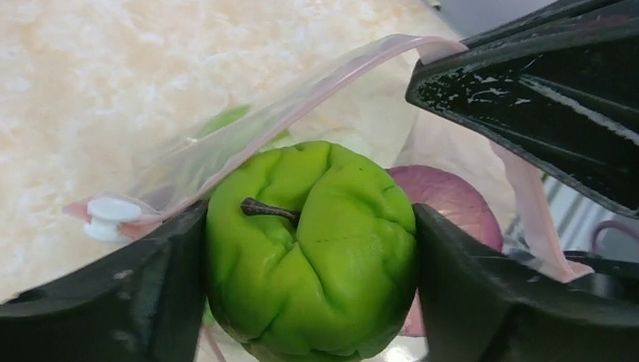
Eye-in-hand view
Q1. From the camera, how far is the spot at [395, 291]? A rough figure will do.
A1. 12 cm or so.

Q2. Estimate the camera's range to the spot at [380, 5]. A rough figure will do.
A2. 55 cm, roughly.

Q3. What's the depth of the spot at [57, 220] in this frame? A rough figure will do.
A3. Roughly 38 cm.

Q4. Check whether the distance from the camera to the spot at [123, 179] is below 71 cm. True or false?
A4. true

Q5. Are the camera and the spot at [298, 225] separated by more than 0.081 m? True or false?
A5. true

